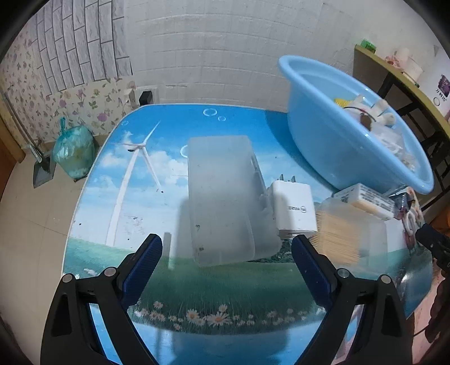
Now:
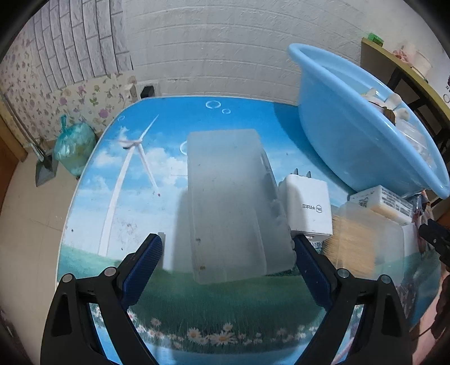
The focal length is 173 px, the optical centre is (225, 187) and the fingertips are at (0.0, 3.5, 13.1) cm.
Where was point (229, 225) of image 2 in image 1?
[223, 216]
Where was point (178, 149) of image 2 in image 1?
[178, 152]
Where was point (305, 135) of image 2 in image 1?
[292, 140]
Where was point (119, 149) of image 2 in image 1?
[125, 151]
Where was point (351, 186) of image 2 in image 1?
[334, 185]
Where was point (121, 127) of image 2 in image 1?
[125, 131]
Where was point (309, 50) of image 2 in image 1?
[299, 62]
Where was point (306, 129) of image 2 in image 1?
[294, 135]
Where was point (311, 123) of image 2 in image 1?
[298, 129]
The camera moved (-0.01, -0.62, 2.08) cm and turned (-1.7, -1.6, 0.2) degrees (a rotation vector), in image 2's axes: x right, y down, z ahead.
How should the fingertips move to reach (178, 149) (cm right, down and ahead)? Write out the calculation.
Match in image 1: (178, 152)
Lens distortion: small
Corrected for the turn = (178, 152) rotated by (1.7, 1.6, -0.2) degrees = (183, 147)
Parallax in x = 183 - 178 = 5 px, too small to triangulate
Estimated depth ≈ 16.3 cm
Right of the camera ≈ -4.7 cm
Down from the camera ≈ -3.8 cm
Offset = (right, down, depth) - fingertips = (-4.7, -3.8, 16.3) - (0.0, 3.5, 13.1) = (-4.7, -7.3, 3.2) cm
Between the fingers? no
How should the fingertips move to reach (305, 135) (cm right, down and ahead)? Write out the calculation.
Match in image 1: (292, 140)
Lens distortion: too large to triangulate
Estimated depth ≈ 18.9 cm
Right of the camera ≈ 9.7 cm
Down from the camera ≈ -6.4 cm
Offset = (right, down, depth) - fingertips = (9.7, -6.4, 18.9) - (0.0, 3.5, 13.1) = (9.7, -9.9, 5.8) cm
Between the fingers? no
